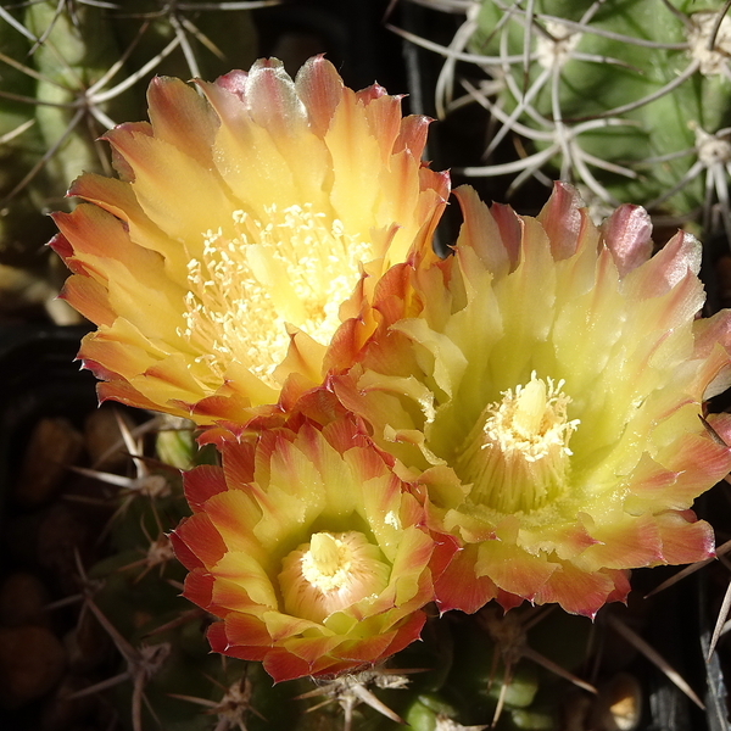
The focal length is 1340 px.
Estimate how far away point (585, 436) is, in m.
0.180
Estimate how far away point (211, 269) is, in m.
0.185
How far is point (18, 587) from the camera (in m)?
0.217
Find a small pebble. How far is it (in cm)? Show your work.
Position in the image: (46, 461)
Opposite edges: (24, 507), (67, 420)
Apparent size = sqrt((67 - 24)^2 + (507 - 420)^2) = 97 px
Physical size ≈ 1.6 cm
Depth = focal length * physical size / apparent size = 1340 * 1.6 / 97 = 22.1 cm
